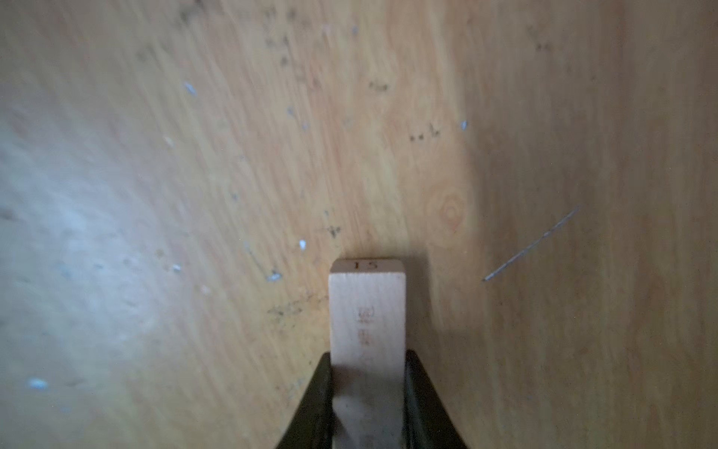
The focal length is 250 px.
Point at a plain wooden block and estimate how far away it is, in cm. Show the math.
Pixel: (367, 283)
Edges: (331, 354), (404, 354)
Size in the image = 404 − 331 = 73 px
Physical size ≈ 2.3 cm
Distance from the camera = focal length × physical size ÷ size in the image = 250 × 2.3 ÷ 73 = 7.9 cm
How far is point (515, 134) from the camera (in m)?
0.102
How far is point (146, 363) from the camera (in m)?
0.087
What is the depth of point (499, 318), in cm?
11.6
